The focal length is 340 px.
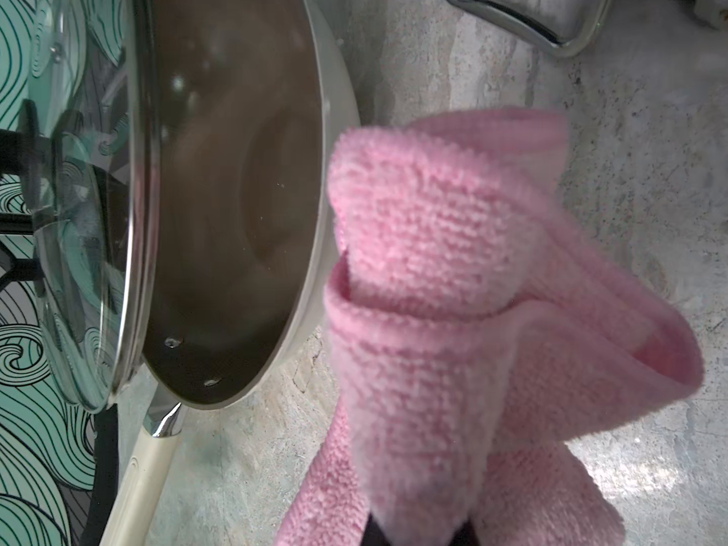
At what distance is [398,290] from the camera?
2.41 inches

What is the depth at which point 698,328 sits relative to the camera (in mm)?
134

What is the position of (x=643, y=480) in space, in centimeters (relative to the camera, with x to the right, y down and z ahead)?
(13.7, 9.5, 14.9)

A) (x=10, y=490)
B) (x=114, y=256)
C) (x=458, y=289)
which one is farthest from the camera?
(x=10, y=490)

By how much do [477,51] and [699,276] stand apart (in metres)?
0.164

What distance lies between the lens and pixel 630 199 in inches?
5.88

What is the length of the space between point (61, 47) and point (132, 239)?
114mm

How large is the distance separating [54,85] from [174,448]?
25.3 cm

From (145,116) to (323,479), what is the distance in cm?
14.7

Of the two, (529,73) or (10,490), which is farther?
(10,490)

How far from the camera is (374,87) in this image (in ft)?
0.825

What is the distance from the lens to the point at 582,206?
0.164 m

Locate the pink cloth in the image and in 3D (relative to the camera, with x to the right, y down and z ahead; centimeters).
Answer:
(434, 264), at (1.3, -0.1, 5.8)

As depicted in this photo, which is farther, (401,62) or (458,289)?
(401,62)

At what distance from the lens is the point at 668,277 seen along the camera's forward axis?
0.140 metres

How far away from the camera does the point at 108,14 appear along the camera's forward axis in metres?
0.162

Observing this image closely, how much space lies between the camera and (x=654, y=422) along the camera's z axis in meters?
0.146

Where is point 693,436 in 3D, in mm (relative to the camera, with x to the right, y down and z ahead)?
(151, 71, 136)
